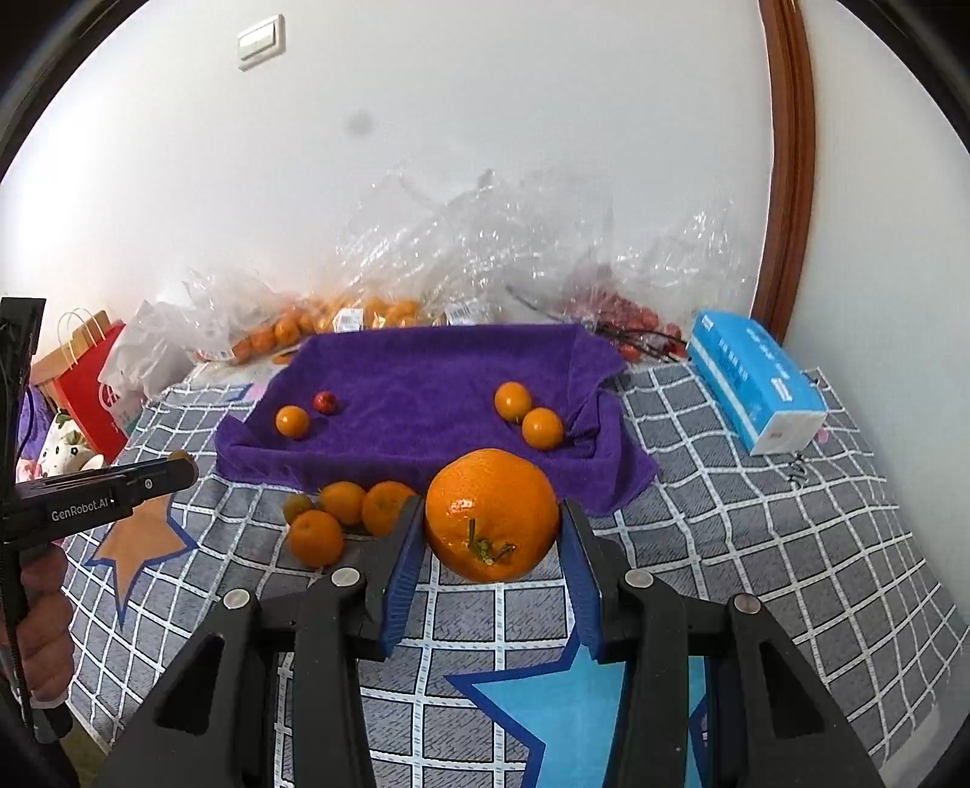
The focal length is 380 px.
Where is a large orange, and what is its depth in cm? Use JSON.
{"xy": [490, 507], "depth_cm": 10.0}
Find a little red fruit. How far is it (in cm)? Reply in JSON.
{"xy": [325, 403], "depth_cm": 34.4}
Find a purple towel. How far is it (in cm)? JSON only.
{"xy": [416, 392], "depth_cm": 37.5}
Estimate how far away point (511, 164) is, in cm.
42.4
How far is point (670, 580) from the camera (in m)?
0.20
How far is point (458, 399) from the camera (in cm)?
36.0
